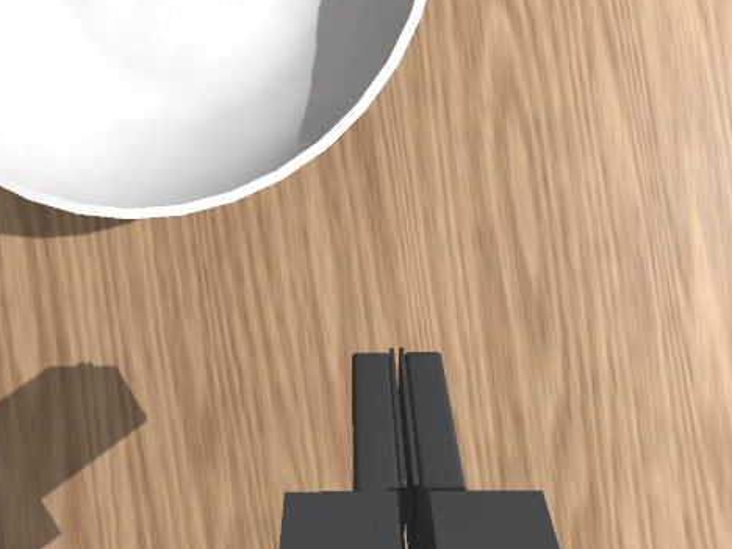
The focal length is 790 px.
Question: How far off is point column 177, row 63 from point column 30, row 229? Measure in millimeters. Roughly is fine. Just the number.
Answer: 76

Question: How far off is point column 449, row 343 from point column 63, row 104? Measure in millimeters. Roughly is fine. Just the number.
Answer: 148

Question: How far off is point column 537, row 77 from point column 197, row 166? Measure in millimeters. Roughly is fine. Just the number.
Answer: 113

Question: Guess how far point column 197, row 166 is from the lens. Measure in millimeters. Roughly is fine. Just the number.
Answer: 240

